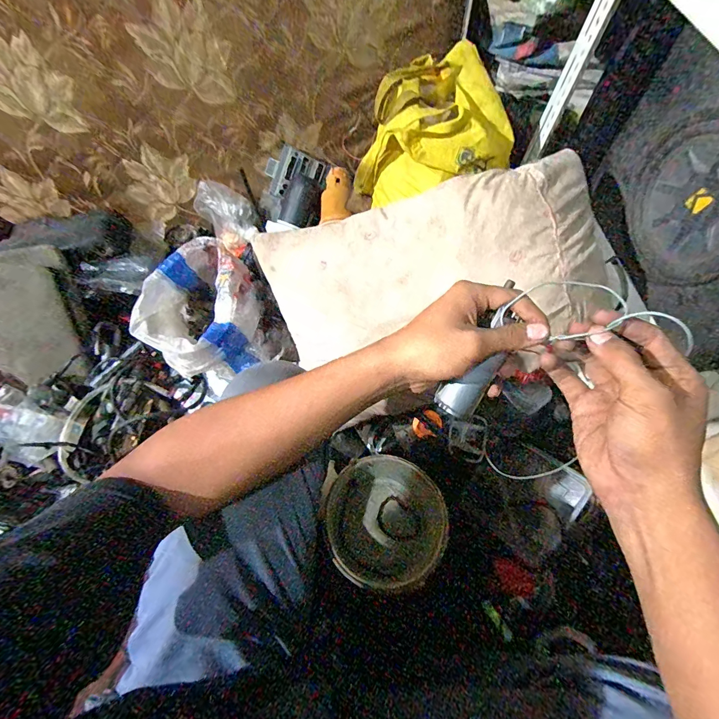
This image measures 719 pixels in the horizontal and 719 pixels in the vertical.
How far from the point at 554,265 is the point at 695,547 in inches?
16.95

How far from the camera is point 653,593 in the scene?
233 mm

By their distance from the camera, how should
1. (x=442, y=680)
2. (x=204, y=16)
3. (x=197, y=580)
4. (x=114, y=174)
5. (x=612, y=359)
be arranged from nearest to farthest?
(x=612, y=359)
(x=197, y=580)
(x=442, y=680)
(x=204, y=16)
(x=114, y=174)

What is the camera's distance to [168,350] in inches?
25.05

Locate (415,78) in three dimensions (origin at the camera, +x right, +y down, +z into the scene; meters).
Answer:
(0.093, -0.464, 0.610)

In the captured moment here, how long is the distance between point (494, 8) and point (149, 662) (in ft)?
3.563

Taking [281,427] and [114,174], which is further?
[114,174]

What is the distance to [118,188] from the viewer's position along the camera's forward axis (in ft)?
2.733

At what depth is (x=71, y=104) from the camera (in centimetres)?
69.8

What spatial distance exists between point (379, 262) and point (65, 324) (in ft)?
2.018

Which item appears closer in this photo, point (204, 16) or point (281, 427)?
point (281, 427)

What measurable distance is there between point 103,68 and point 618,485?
3.165 ft

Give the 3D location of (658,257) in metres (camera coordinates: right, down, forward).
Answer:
(0.551, -0.187, 0.680)

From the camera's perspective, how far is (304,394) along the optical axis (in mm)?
310

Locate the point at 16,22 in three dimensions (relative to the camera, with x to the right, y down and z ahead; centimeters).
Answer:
(-55.3, -54.3, 59.4)

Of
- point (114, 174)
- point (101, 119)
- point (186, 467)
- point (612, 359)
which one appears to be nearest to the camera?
point (612, 359)

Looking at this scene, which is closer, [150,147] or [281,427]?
[281,427]

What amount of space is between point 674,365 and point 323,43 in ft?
2.540

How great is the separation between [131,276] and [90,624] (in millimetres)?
609

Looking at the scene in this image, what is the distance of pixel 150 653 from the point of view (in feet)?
1.199

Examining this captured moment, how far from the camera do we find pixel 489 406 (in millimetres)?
702

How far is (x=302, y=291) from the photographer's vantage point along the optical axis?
639mm

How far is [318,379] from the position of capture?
0.310 meters
